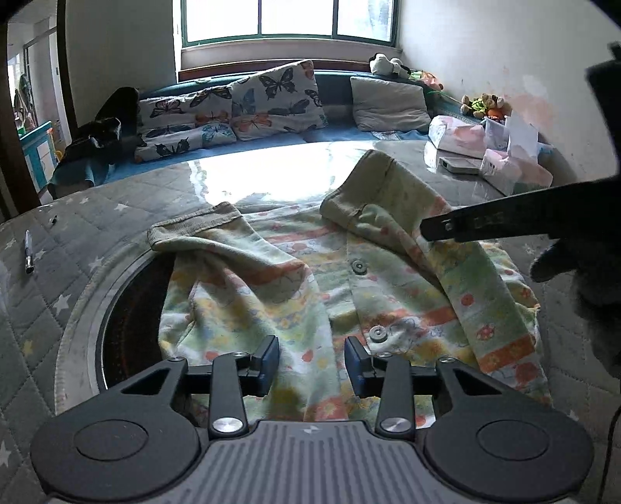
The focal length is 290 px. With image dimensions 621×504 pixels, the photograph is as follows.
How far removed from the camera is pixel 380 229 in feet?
0.860

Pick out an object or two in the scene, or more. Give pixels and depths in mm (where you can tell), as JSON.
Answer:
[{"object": "window", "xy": [287, 17]}, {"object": "printed shirt", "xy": [306, 282], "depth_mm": 210}, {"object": "pen", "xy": [28, 252]}]

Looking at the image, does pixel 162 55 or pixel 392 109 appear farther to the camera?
pixel 392 109

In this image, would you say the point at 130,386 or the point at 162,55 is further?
the point at 162,55

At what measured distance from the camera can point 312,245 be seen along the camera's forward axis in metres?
0.264

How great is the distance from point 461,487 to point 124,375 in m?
0.207

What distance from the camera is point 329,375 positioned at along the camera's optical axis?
147 millimetres

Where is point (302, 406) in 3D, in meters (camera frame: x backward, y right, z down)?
(-0.141, -0.005, 0.071)

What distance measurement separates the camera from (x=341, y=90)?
1687 mm

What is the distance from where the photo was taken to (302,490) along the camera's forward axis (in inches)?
1.60

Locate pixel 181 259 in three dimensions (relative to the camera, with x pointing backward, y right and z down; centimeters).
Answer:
(-24.1, -11.8, -1.2)

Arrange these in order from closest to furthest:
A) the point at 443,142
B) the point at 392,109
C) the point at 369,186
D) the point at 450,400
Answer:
1. the point at 450,400
2. the point at 369,186
3. the point at 443,142
4. the point at 392,109

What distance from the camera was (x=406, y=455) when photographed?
49 mm

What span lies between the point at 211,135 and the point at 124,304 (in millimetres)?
1470

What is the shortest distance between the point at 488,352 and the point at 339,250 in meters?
0.154

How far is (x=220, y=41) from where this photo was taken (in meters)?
1.783

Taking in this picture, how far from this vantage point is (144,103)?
1286 mm

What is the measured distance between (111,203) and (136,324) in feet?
0.810
